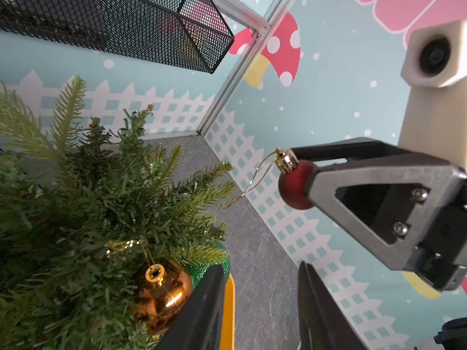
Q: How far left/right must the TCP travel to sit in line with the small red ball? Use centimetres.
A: right: 2.0 centimetres
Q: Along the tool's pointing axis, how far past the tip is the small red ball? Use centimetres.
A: 4.4 centimetres
